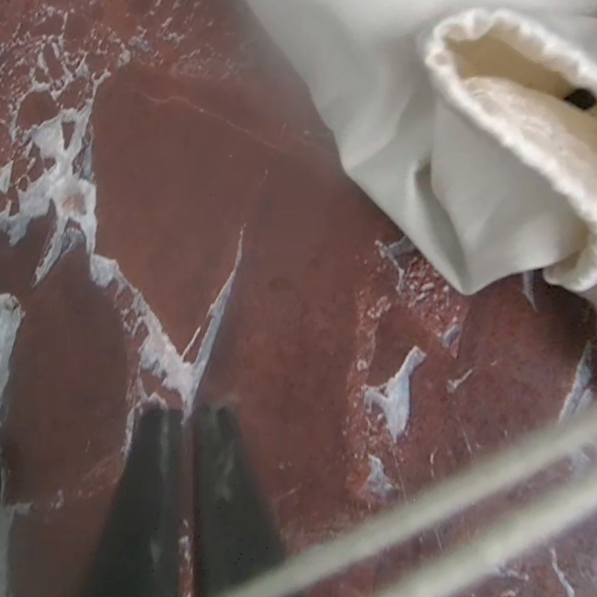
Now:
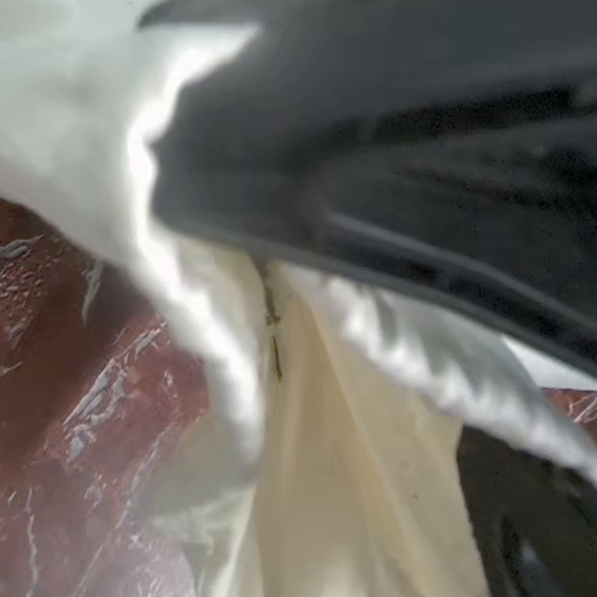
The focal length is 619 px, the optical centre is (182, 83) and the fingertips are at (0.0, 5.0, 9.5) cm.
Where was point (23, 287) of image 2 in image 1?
[439, 282]
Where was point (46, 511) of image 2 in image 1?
[569, 542]
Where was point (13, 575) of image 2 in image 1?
out of view
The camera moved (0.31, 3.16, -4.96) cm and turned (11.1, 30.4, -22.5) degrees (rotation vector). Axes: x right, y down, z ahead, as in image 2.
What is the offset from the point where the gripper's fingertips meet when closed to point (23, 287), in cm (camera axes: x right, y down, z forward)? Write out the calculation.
Same point in image 1: (439, 282)
Lens distortion: small
Corrected for the turn = (439, 282) rotated by (-11.1, -30.4, 22.5) degrees = (-14, 438)
Parallax in y = 438 - 287 = 151 px
Pixels from centre = 438 - 83 = 355 px
Depth = (focal length * move down - pixels from centre * move ahead) / parallax = (619 * 3.16 - 355 * (-4.96)) / 151 = (1956.04 - (-1760.8)) / 151 = 3716.84 / 151 = 24.6 cm
Right of the camera ≈ -6.3 cm
Down from the camera ≈ 7.6 cm
Offset = (right, down, depth) - fingertips = (-6.3, 7.6, 24.6) - (0.0, 5.0, 9.5) = (-6.3, 2.6, 15.1) cm
Would closing now pinch that exact spot? no
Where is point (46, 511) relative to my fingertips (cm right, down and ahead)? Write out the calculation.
Same point in image 1: (569, 542)
Lens distortion: small
Corrected for the turn = (569, 542) rotated by (-11.1, -30.4, 22.5) degrees = (5, 760)
Parallax in y = 760 - 511 = 249 px
Pixels from centre = 760 - 83 = 677 px
Depth = (focal length * move down - pixels from centre * move ahead) / parallax = (619 * 3.16 - 677 * (-4.96)) / 249 = (1956.04 - (-3357.92)) / 249 = 5313.96 / 249 = 21.3 cm
Right of the camera ≈ -4.7 cm
Down from the camera ≈ 13.8 cm
Offset = (right, down, depth) - fingertips = (-4.7, 13.8, 21.3) - (0.0, 5.0, 9.5) = (-4.7, 8.8, 11.8) cm
Would closing now pinch that exact spot? no
